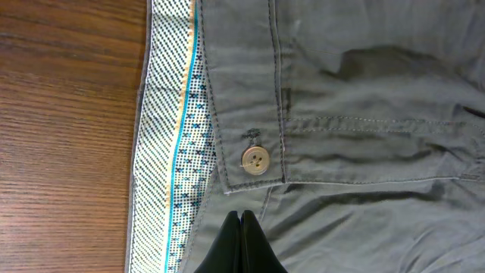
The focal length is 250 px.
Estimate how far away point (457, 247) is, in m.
0.216
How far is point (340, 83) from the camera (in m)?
0.154
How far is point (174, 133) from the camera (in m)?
0.128
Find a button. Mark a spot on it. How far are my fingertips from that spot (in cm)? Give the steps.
Where the fingertips would meet: at (241, 224), depth: about 9.5 cm
Button: at (256, 155), depth: about 14.5 cm
Forward = object depth - fingertip depth = 14.5 - 9.5 = 5.0 cm
Right of the fingertips: about 0.8 cm
Down from the fingertips: about -2.3 cm
Total distance = sqrt(forward^2 + right^2 + down^2) = sqrt(5.0^2 + 0.8^2 + (-2.3)^2) = 5.6 cm
